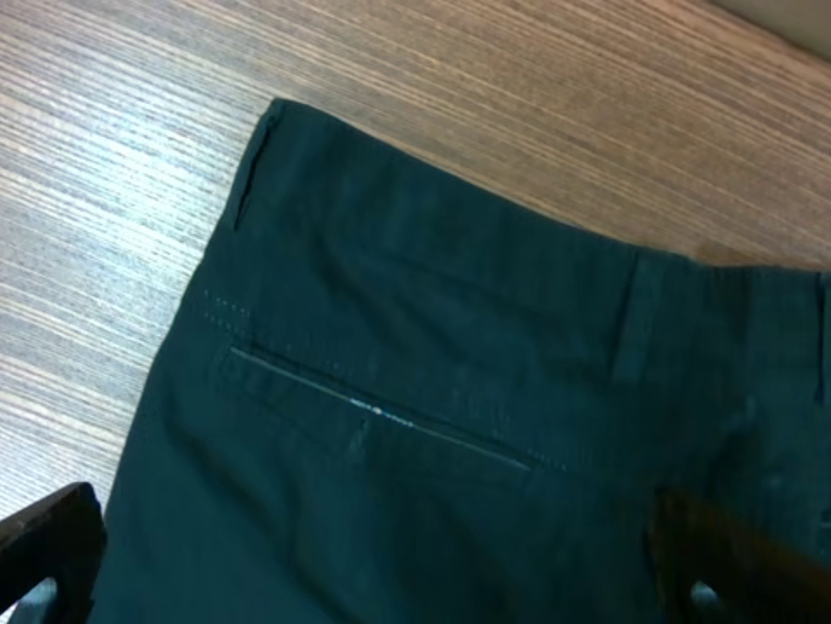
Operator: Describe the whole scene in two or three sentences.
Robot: A pair of dark trousers lies on a surface with a striped wood-grain look, with the waistband and a slit pocket in view. Light reflects off the surface on the left, and dark gripper fingers show at the two lower corners.
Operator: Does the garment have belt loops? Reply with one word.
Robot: Yes
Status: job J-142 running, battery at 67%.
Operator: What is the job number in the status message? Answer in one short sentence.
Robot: The job number is J-142.
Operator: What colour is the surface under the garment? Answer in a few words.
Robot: Brown with paler streaks
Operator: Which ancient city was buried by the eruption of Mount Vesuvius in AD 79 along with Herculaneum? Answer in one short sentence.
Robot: Pompeii was buried along with Herculaneum.
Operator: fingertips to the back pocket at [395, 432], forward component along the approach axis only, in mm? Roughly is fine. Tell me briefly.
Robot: About 110 millimetres.
